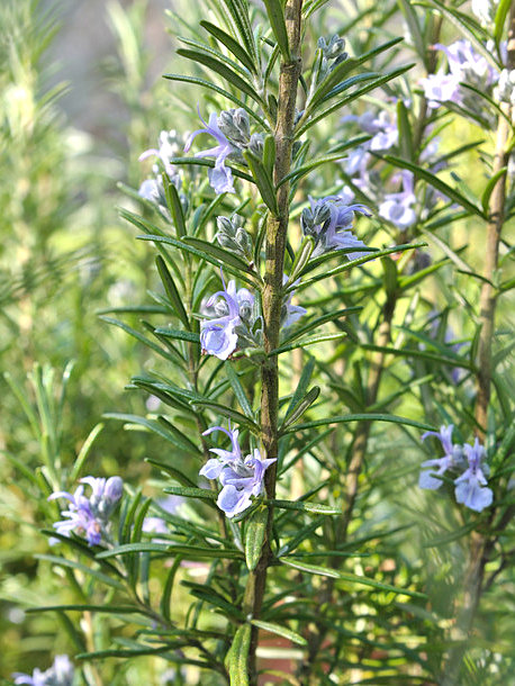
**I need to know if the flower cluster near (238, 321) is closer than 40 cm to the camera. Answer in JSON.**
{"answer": true}

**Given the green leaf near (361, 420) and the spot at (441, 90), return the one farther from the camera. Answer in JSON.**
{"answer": "spot at (441, 90)"}

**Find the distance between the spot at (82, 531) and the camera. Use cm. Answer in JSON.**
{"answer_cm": 25.1}

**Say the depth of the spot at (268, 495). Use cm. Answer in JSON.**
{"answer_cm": 21.8}

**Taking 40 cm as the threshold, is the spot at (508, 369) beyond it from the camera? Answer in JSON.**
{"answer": false}

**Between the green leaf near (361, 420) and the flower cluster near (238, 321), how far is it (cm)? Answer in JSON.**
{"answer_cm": 3.1}

